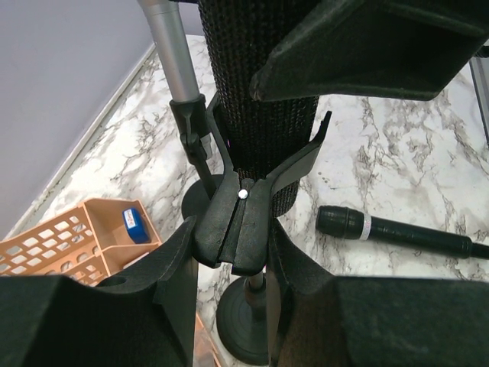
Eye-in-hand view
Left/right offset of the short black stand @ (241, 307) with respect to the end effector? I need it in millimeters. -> right: 6
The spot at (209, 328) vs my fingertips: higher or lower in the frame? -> lower
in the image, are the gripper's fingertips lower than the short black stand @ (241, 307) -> no
